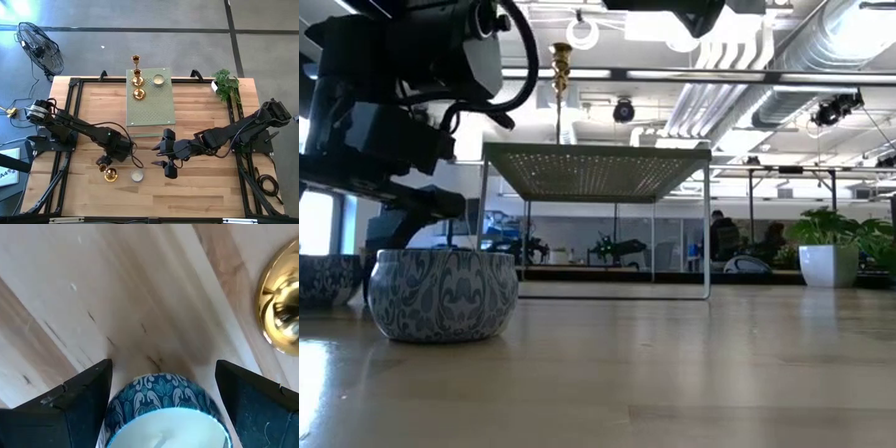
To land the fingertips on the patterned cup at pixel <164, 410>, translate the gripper 0 centimetres left, 0 centimetres down and 3 centimetres back.
